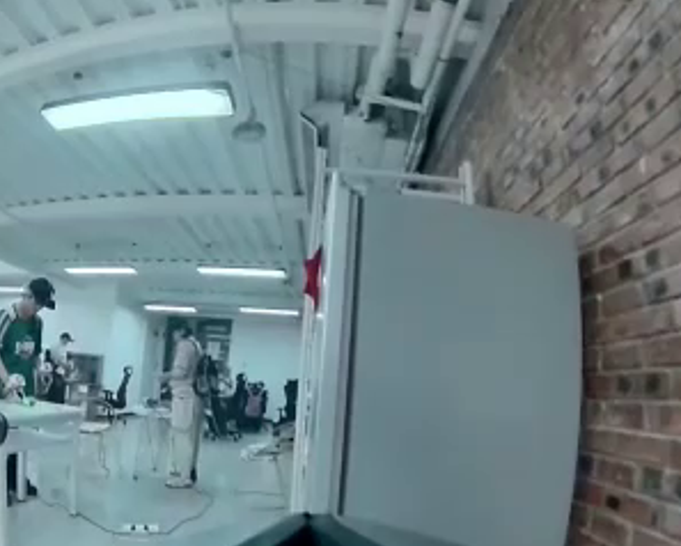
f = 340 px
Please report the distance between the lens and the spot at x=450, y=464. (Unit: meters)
0.540 m
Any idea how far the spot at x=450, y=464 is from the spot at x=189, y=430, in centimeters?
299.5 cm
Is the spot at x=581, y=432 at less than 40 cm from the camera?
nope
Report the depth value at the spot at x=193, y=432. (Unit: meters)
2.836 m
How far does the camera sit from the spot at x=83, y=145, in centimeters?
251.6 cm
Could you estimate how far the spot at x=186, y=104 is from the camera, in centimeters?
174.3 cm
